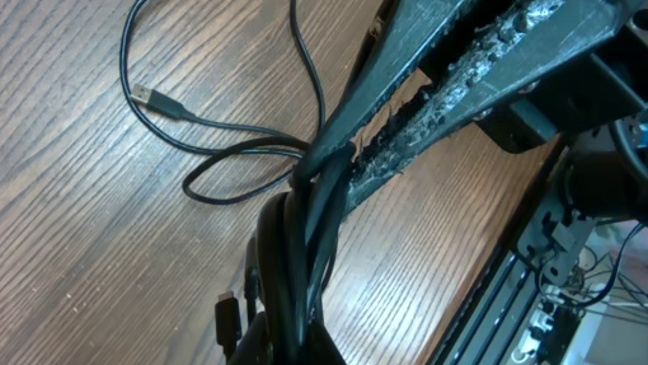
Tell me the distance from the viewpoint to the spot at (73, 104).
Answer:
around 29 centimeters
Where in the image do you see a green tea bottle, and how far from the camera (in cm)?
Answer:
I can't tell, because I don't see any green tea bottle.
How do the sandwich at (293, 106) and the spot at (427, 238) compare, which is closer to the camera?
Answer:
I can't find the sandwich in this picture.
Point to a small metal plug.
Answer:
(160, 101)
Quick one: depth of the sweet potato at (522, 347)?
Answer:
There isn't a sweet potato in this view.
